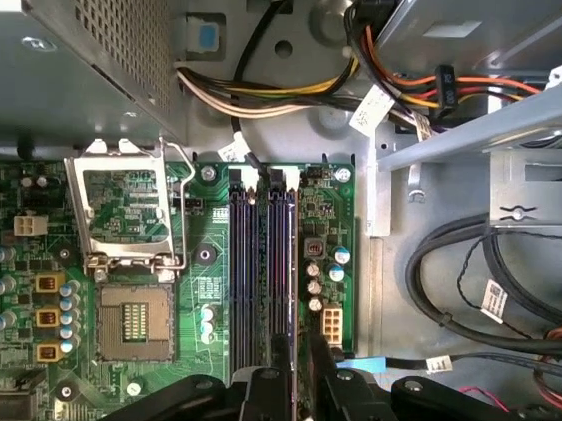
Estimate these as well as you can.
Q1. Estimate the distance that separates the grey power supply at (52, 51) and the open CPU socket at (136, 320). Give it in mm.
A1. about 157 millimetres

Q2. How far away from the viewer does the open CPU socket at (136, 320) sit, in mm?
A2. about 208 millimetres

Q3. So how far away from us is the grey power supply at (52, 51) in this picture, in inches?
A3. about 3.4 inches

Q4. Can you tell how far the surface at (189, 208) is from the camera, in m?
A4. about 0.202 metres

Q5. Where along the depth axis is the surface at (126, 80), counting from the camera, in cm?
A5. about 12.0 centimetres

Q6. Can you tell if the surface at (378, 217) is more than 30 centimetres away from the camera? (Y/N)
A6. N

